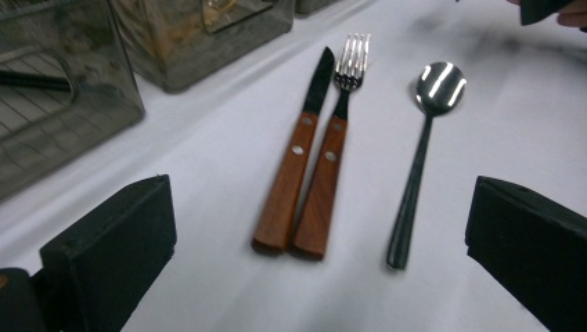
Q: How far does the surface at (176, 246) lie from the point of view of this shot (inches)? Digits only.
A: 5.4
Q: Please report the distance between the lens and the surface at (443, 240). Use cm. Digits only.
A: 15.2
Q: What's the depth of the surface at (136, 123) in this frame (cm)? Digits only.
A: 18.6
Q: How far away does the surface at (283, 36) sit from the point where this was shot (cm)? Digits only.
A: 28.1
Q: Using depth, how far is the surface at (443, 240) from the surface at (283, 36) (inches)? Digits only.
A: 8.7
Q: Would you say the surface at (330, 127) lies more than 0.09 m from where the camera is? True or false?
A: True
